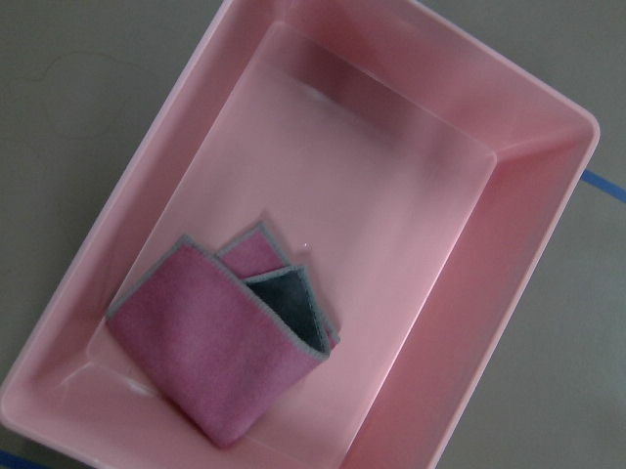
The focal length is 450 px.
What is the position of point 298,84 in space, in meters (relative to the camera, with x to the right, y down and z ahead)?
(-0.012, -0.120, 0.364)

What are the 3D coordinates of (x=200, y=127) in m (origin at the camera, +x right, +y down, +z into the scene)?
(-0.083, -0.077, 0.328)

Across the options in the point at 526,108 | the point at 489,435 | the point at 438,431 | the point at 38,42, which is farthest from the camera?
the point at 489,435

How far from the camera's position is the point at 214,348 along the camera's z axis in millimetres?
336

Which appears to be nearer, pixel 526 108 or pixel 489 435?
pixel 526 108

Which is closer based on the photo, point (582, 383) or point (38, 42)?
point (38, 42)

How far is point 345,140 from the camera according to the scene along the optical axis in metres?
0.370

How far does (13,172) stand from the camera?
337 millimetres

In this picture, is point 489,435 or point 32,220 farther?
point 489,435

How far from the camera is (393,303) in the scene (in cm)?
37.7

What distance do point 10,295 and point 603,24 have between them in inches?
21.47

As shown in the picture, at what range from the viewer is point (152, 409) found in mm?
332

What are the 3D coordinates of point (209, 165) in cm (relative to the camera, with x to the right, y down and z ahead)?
(-8.2, -5.3, 35.6)

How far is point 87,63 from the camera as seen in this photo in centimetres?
34.3

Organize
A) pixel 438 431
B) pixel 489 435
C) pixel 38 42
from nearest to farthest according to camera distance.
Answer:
pixel 438 431 < pixel 38 42 < pixel 489 435

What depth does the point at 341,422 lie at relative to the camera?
371mm

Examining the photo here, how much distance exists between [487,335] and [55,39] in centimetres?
37.6

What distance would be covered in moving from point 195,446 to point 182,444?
0.011 meters

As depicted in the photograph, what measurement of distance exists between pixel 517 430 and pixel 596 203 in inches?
8.39

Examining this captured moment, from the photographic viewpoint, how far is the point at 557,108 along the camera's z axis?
299mm

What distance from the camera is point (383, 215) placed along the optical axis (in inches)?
14.79

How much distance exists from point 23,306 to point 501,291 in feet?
1.132

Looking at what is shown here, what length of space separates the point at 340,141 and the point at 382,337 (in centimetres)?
16.6
